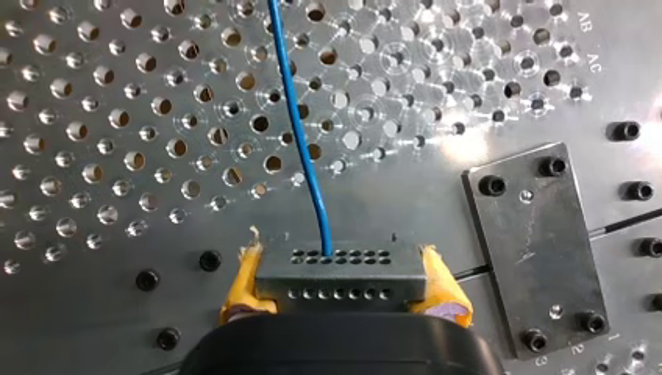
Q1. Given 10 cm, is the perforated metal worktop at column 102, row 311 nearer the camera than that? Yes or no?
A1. no

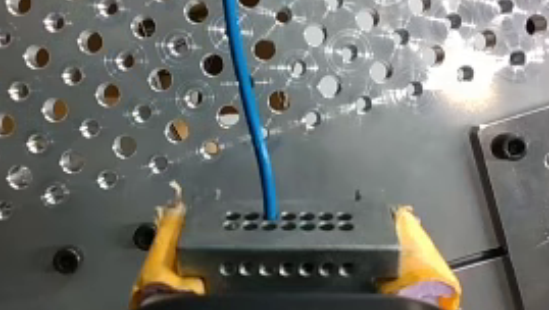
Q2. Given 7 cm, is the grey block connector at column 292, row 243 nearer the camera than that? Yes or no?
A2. no

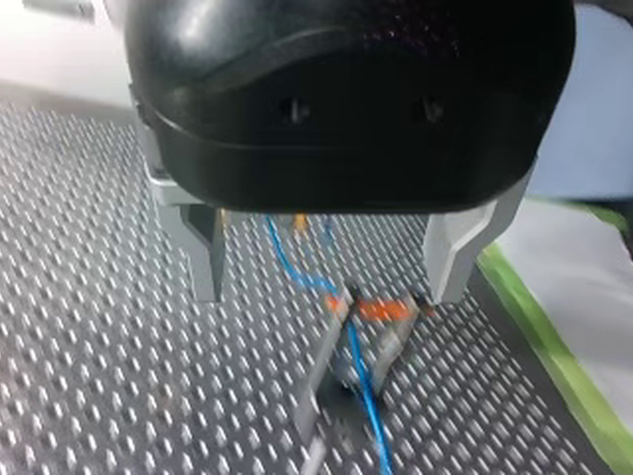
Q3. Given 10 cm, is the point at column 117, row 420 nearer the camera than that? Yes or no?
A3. no

